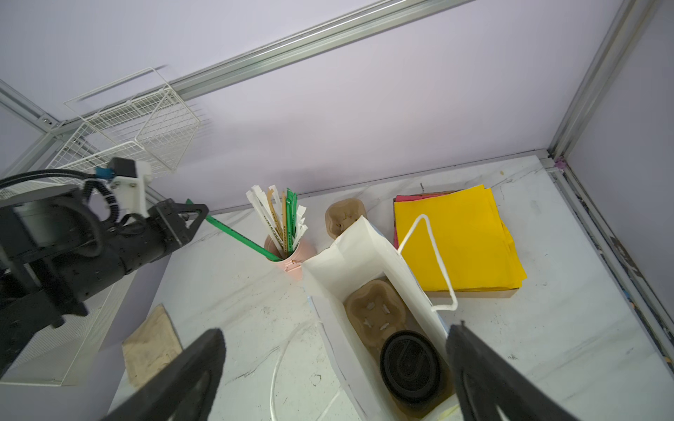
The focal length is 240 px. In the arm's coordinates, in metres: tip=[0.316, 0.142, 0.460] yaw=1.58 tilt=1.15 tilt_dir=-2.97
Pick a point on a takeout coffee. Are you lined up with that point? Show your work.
Takeout coffee: pixel (411, 364)
Where the gripper would land if it went straight down: (407, 378)
Gap right in the image ≈ 0.009 m
Gap up in the image ≈ 0.016 m
Image right, in the arm's axes = (cos(yaw), sin(yaw)) = (cos(1.58), sin(1.58)) = (-0.009, 1.000)
Image up, in the arm's axes = (-sin(yaw), cos(yaw)) = (-1.000, -0.009)
Move = gap right × image right + gap up × image up = 0.009 × (-0.009, 1.000) + 0.016 × (-1.000, -0.009) = (-0.016, 0.009) m
Target = tip + move = (0.316, 0.142) + (-0.016, 0.009) = (0.300, 0.151) m
Distance to move = √((-0.016)² + 0.009²) = 0.018 m
Lined up (within 0.02 m)? 0.018 < 0.02, so yes
